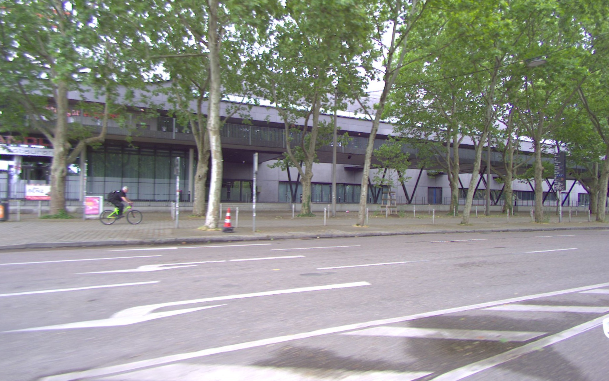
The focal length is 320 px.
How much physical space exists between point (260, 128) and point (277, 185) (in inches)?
553

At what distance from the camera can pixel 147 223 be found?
14.9 m

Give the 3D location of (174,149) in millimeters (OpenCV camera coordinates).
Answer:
(-11701, -3532, 29215)

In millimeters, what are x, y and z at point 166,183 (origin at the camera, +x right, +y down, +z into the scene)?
(-12239, -555, 28859)

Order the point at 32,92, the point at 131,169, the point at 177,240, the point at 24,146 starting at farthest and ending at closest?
the point at 131,169 → the point at 24,146 → the point at 32,92 → the point at 177,240

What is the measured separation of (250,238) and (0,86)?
12.0m

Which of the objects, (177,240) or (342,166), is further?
(342,166)

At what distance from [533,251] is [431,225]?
26.3 feet

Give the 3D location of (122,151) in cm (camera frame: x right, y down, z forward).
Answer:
(-1542, -319, 2750)

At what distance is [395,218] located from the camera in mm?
20833

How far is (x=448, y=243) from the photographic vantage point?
10.8 metres

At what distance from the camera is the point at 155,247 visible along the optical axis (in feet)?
30.7

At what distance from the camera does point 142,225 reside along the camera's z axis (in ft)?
45.6

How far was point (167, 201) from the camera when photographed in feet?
81.8

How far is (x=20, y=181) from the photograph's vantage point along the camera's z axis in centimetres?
2482

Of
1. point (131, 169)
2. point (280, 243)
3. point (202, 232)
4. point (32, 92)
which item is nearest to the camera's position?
point (280, 243)

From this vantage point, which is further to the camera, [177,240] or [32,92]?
[32,92]

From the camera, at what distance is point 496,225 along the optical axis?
18.4 m

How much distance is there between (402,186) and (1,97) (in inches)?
1429

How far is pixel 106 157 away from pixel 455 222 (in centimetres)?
2713

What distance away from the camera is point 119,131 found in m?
23.7

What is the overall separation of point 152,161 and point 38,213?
1123cm
